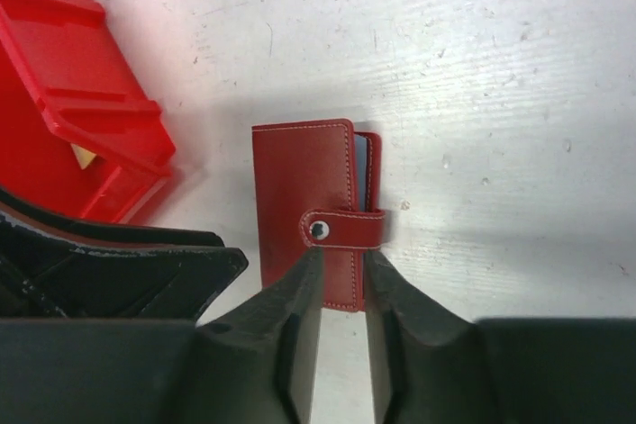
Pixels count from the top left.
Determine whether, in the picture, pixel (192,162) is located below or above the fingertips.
Above.
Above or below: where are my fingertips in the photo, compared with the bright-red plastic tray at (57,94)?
Below.
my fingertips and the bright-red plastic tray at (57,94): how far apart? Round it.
About 20 cm.
